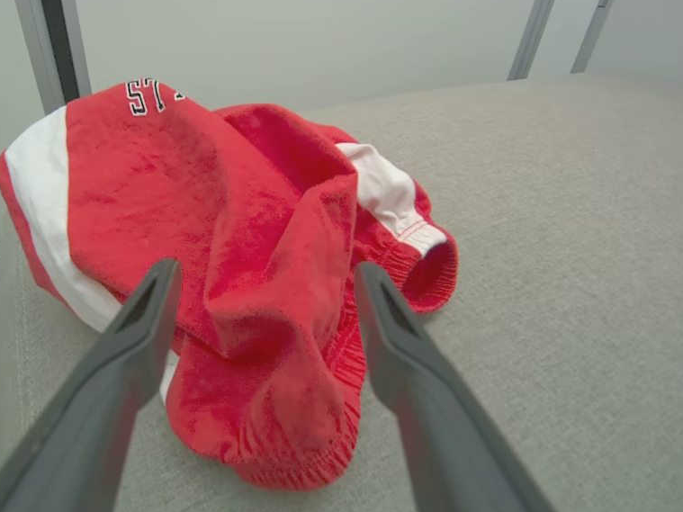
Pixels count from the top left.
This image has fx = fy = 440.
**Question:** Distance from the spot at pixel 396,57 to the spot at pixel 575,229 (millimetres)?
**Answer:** Best guess: 706 mm.

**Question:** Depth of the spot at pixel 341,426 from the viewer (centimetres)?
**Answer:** The depth is 15.9 cm.

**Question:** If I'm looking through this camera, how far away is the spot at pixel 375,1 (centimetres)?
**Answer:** Looks like 82.6 cm.

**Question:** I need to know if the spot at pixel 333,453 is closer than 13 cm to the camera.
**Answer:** No

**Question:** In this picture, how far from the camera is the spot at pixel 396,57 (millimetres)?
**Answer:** 933 mm from the camera.

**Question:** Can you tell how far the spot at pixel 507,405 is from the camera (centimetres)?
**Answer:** Somewhere near 23.0 cm.

